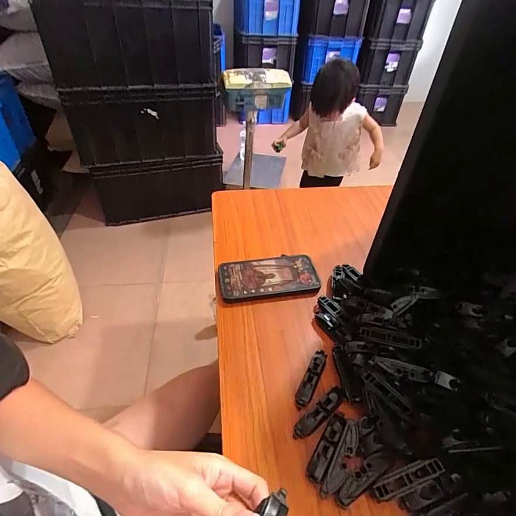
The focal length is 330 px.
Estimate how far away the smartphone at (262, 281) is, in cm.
53.5
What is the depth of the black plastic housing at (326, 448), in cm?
35.4
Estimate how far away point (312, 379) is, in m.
0.401
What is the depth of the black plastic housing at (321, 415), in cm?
37.9
